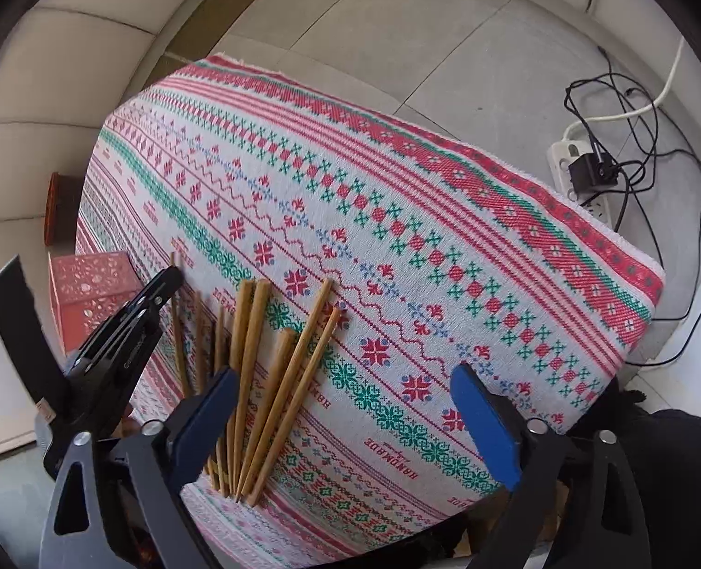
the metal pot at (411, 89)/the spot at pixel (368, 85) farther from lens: no metal pot in view
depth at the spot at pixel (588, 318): 0.099 m
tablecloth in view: Y
